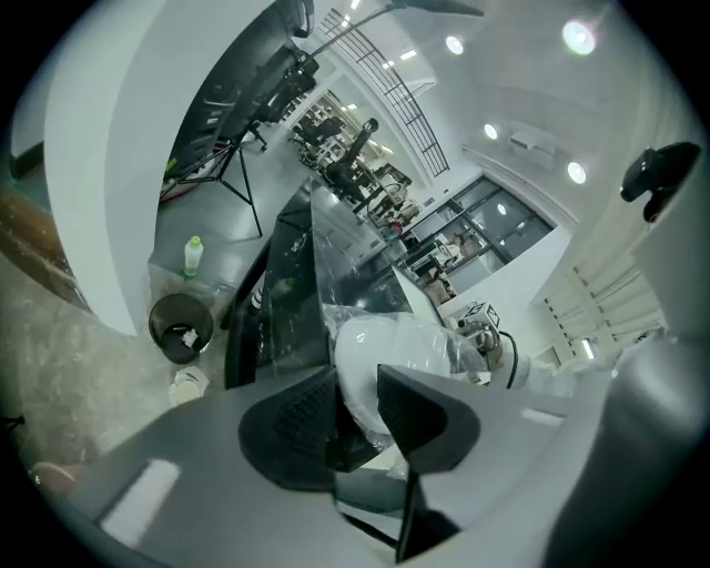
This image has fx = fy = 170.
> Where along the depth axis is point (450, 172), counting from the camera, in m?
Close to 5.360 meters.
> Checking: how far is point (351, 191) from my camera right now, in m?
It's 2.003 meters away.
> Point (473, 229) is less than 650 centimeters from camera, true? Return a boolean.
true
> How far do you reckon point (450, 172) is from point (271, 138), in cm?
Estimated: 641.5 centimeters.
